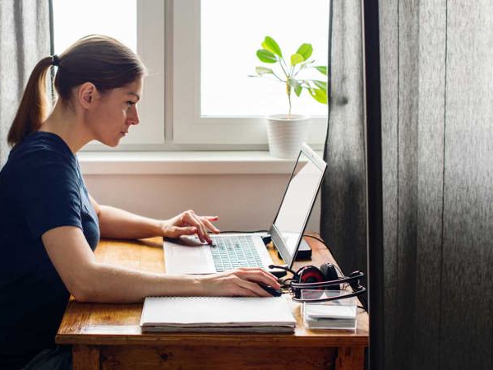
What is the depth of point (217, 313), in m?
1.312
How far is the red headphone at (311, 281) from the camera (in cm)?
152.0
